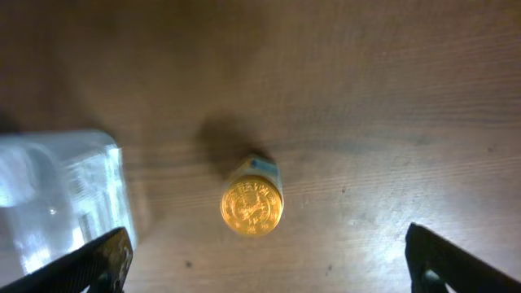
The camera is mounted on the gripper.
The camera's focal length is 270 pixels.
(1) Would a ruler show the gold-capped jar as wider than 0.06 m? Answer yes or no.
Solution: No
